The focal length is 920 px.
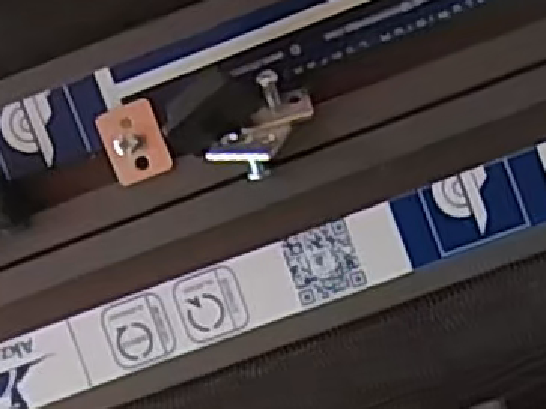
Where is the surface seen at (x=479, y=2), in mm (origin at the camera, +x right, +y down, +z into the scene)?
(56, -55, 250)

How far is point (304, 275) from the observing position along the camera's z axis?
25.5 centimetres

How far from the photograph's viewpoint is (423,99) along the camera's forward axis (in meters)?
0.25

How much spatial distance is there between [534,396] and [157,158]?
0.402 feet

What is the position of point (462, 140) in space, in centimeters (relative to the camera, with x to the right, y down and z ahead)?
(5.1, -1.7, 25.1)

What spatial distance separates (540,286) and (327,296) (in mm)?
58

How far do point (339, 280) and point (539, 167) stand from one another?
0.204ft

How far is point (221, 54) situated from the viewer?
0.822ft

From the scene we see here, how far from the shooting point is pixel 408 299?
255mm

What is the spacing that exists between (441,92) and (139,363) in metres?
0.11

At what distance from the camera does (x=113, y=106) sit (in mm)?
254

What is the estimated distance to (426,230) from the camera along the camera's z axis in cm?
25.3

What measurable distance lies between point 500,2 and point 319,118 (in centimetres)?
5.8

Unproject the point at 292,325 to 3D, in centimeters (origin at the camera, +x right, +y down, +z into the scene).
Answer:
(0.5, 3.4, 25.7)

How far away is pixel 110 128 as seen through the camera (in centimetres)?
25.3

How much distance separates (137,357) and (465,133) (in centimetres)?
11.0

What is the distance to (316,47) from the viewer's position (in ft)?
0.82

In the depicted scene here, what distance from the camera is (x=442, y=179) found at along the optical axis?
25.3 centimetres
